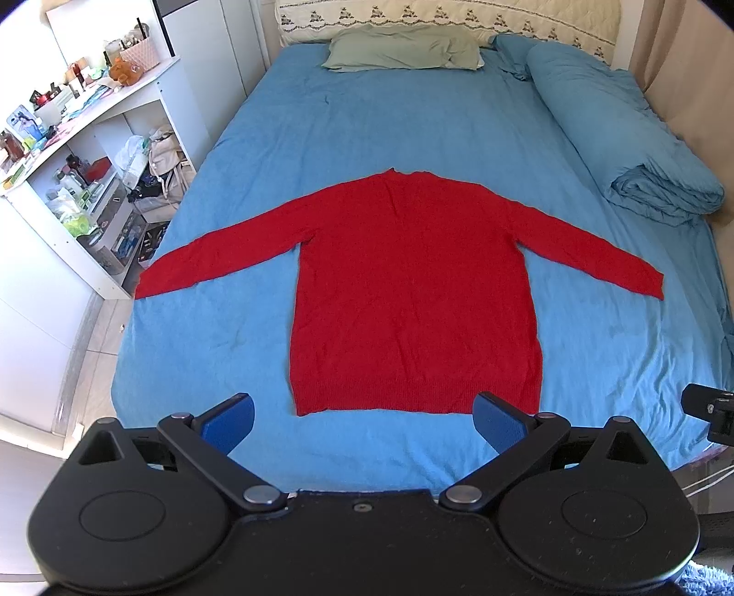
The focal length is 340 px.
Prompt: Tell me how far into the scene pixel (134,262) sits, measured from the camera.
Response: 108.1 cm

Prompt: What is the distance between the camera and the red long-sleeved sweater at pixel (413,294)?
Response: 57.5 cm

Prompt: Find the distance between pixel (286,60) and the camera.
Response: 115.1 cm

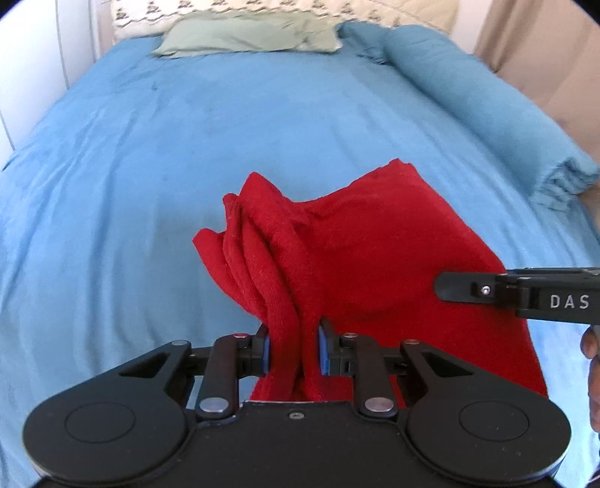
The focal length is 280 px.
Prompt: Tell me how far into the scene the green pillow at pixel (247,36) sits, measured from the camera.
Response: 68.6 cm

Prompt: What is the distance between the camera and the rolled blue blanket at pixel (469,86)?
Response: 54.9 cm

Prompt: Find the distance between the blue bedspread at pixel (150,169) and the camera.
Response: 32.4 cm

